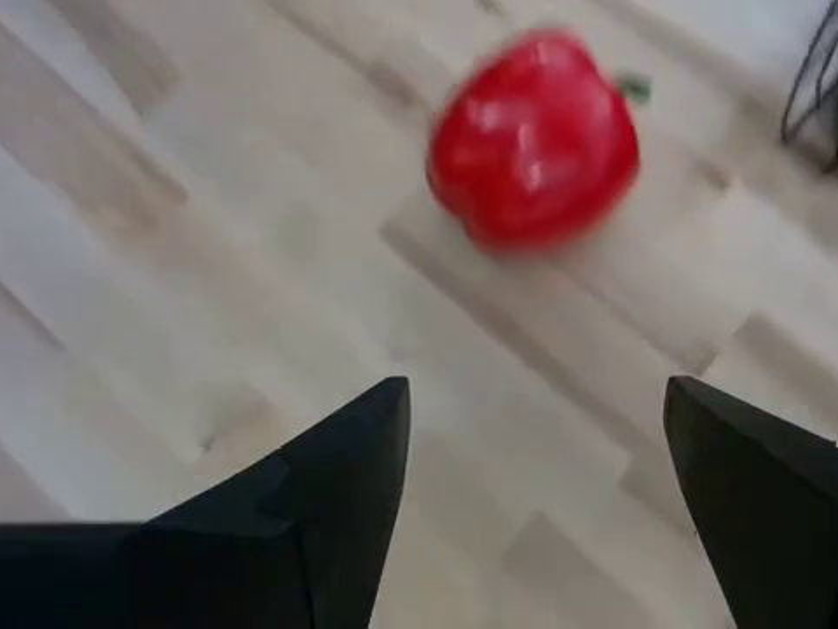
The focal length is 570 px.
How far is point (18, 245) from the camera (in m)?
0.264
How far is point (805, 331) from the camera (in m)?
0.255
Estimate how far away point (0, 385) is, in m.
0.251
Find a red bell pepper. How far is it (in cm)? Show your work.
Pixel: (533, 156)
Edge pixels: (470, 237), (597, 67)
Size in pixels = sqrt((597 - 470)^2 + (237 - 67)^2) = 212 px
Real size ≈ 7.7 cm
Depth = focal length * real size / size in pixels = 570 * 7.7 / 212 = 20.7 cm
